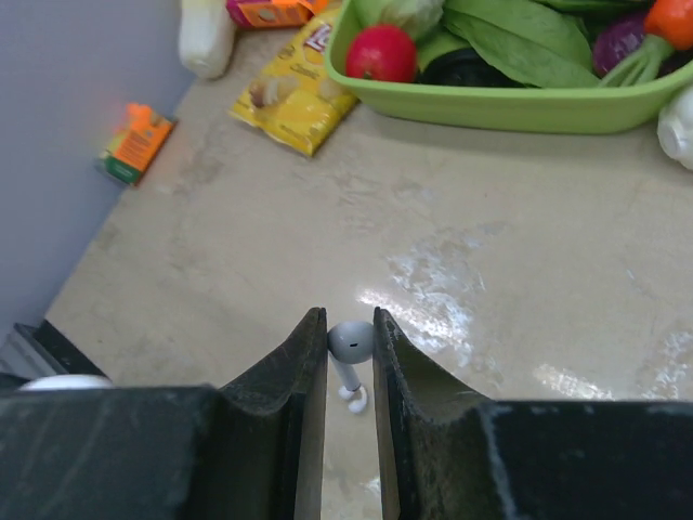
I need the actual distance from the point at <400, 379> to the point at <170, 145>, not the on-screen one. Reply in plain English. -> The real-world distance between the point at <400, 379> and the point at <170, 145> is approximately 26.9 in.
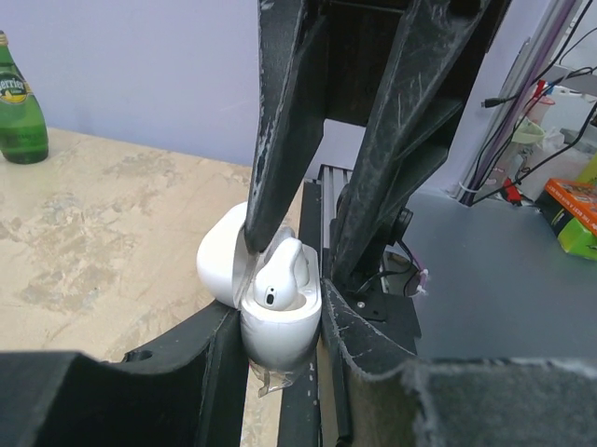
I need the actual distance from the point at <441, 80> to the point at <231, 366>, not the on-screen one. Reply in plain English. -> The real-world distance between the point at <441, 80> and the point at <231, 366> is approximately 3.7 in.
